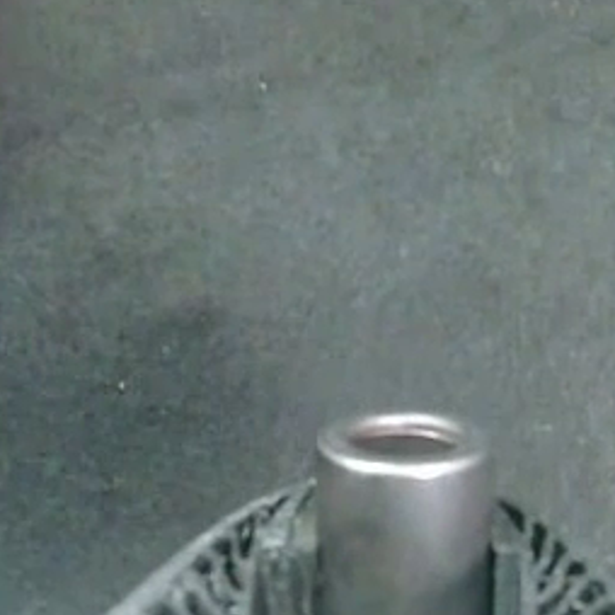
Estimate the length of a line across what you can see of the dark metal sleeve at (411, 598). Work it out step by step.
Physical span ≈ 1.9 cm
Opposite edges: (315, 598), (490, 598)
Span in pixels = 490 − 315 = 175 px
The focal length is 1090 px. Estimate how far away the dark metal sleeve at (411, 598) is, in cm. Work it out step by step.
Distance = focal length × physical span ÷ span in pixels = 1090 × 1.9 ÷ 175 = 11.8 cm
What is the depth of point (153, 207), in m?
0.21
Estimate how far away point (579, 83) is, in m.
0.21
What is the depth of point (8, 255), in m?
0.21
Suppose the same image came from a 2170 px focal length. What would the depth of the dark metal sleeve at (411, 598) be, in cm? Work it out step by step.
Distance = focal length × physical span ÷ span in pixels = 2170 × 1.9 ÷ 175 = 23.6 cm
